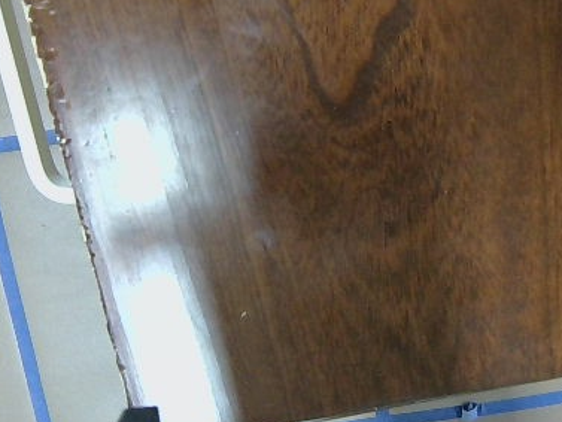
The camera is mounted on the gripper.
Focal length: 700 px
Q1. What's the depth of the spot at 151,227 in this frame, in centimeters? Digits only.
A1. 25.4

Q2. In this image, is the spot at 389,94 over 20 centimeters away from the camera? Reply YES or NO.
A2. YES.

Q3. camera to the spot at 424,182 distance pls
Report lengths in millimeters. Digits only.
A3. 245

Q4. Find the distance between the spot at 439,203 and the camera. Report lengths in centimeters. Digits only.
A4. 24.7

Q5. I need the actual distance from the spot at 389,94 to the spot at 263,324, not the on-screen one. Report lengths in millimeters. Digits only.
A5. 96

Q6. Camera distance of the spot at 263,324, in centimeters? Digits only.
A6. 26.2

